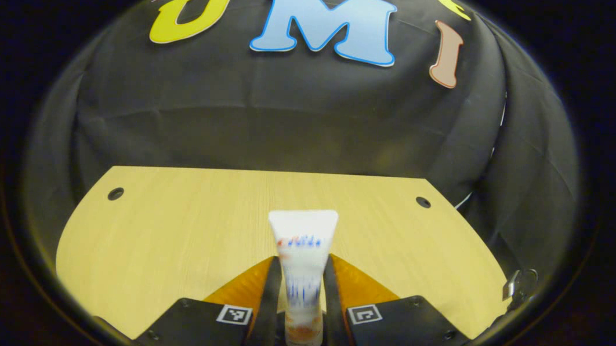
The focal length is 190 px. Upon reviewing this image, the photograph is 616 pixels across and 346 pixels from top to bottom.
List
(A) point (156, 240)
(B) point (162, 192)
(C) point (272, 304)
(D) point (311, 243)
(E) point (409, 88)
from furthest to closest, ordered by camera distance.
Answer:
(E) point (409, 88)
(B) point (162, 192)
(A) point (156, 240)
(D) point (311, 243)
(C) point (272, 304)

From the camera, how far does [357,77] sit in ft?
1.49

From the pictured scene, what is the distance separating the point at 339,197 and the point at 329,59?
17.12 inches

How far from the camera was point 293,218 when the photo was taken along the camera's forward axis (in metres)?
0.12

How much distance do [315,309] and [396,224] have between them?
35.8cm

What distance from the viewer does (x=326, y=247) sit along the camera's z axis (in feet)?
0.38

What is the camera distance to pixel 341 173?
0.61 m

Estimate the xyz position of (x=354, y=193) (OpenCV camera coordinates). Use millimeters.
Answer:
(126, 62, 489)

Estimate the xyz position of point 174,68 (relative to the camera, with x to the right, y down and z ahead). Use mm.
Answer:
(-400, -373, 358)

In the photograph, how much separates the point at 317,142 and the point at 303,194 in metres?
0.19

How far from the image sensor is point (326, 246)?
0.379 ft

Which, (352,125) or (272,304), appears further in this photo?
(352,125)

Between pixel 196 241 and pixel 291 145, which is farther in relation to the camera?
pixel 291 145

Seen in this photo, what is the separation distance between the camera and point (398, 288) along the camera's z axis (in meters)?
0.23

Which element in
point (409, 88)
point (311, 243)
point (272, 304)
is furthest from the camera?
point (409, 88)

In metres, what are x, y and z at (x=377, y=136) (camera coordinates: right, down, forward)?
(0.225, -0.134, 0.552)

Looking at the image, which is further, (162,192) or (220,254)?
(162,192)

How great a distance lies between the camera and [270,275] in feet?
0.36

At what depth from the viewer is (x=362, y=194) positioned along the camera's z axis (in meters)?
0.49

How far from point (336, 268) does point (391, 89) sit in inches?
22.24

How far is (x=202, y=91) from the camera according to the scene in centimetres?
42.4

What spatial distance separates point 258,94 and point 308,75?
0.500 feet

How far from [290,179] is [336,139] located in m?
0.20
